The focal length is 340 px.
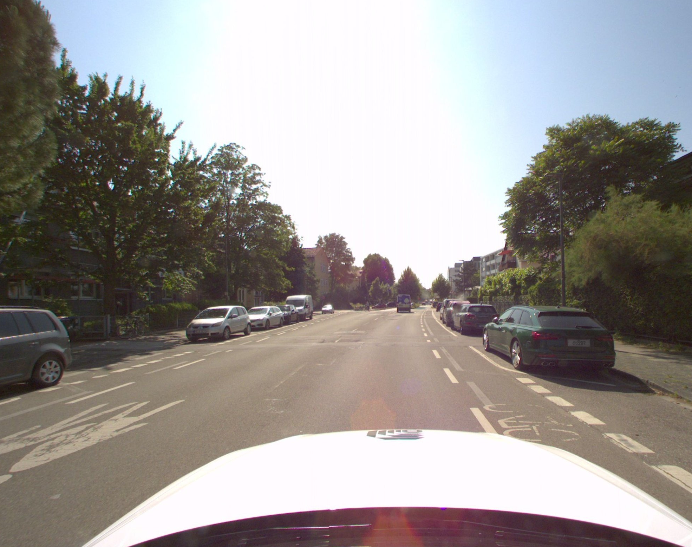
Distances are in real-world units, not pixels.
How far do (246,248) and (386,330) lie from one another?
91.1ft

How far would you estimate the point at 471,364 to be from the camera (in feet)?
24.6

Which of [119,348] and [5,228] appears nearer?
[119,348]

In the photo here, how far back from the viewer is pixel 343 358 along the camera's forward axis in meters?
9.00

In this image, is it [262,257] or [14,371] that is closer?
[14,371]

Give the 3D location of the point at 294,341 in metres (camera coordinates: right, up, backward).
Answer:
(-1.90, -2.64, -13.40)

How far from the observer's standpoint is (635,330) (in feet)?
32.9

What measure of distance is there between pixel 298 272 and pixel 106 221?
123ft

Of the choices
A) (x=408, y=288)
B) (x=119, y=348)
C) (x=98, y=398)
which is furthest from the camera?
(x=408, y=288)

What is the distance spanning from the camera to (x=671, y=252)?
27.9 feet

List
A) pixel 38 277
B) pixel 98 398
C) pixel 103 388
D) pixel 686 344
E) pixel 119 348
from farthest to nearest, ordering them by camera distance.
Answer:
pixel 38 277
pixel 119 348
pixel 686 344
pixel 103 388
pixel 98 398

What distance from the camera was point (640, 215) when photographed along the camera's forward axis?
10.1 meters

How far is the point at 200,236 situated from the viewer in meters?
18.9

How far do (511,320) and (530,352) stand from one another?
1.59 meters

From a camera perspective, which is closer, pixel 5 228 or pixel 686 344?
pixel 686 344

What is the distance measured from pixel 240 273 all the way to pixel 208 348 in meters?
25.0

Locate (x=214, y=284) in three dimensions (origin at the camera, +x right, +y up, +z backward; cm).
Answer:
(-1047, -95, -2935)

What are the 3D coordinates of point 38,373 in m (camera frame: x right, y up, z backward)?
(-5.99, -1.99, -7.45)

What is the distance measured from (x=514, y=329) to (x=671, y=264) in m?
5.61

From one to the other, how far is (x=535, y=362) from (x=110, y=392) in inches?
314

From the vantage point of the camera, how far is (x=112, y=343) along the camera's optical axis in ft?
48.8

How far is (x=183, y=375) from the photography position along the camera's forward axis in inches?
306

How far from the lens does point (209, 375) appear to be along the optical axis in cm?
753
